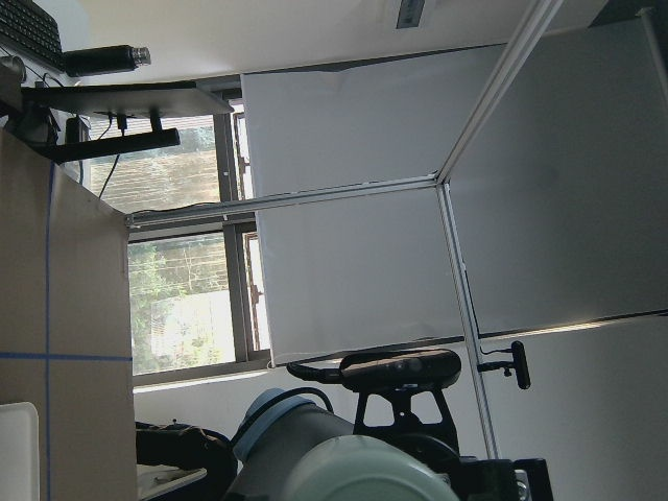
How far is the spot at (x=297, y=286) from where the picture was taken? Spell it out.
Two hundred sixty centimetres
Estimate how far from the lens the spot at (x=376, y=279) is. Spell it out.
Two hundred sixty-two centimetres
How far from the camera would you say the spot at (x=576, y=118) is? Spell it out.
Two hundred eighty-two centimetres
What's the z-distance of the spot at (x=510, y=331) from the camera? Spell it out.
Two hundred fifty-five centimetres
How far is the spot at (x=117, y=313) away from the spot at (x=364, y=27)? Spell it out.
Two hundred twelve centimetres
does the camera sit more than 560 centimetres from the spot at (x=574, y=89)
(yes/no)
No
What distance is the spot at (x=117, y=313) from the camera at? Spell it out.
One hundred twenty-two centimetres
